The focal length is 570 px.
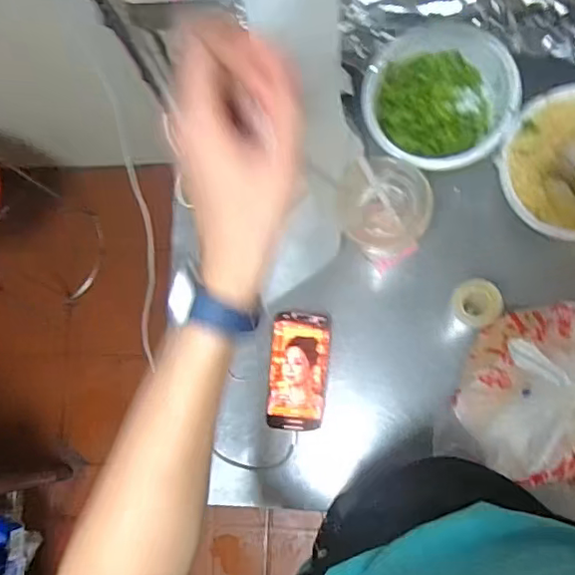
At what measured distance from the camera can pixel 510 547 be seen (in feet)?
1.226

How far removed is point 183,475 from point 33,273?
1.468 metres

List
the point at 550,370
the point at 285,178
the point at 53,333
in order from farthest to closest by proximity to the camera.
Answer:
1. the point at 53,333
2. the point at 550,370
3. the point at 285,178

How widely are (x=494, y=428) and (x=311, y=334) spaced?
9.50 inches

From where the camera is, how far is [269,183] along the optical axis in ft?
1.069

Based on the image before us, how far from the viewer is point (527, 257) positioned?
0.702 metres

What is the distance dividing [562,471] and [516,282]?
261mm

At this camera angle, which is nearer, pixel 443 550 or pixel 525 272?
pixel 443 550

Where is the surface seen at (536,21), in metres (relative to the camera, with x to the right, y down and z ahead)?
(0.210, -0.219, 0.506)

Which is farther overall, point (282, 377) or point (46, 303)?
point (46, 303)

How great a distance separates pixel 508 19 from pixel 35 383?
60.09 inches

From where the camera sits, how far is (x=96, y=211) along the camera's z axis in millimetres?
1643

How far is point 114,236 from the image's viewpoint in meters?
1.637

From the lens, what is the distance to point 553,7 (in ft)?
1.628

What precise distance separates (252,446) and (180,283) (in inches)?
14.52

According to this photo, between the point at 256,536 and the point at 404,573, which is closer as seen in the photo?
the point at 404,573

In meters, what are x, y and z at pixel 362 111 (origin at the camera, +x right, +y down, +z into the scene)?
(0.088, -0.199, 0.691)

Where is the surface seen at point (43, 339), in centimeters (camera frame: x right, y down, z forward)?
(-69.6, 15.7, 162.6)

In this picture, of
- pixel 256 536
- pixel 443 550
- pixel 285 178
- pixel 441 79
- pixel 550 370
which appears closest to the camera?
pixel 285 178

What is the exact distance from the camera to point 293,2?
1.374 feet

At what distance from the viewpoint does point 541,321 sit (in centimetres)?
55.5

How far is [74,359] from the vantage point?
1620 mm

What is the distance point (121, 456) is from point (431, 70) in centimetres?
59.4
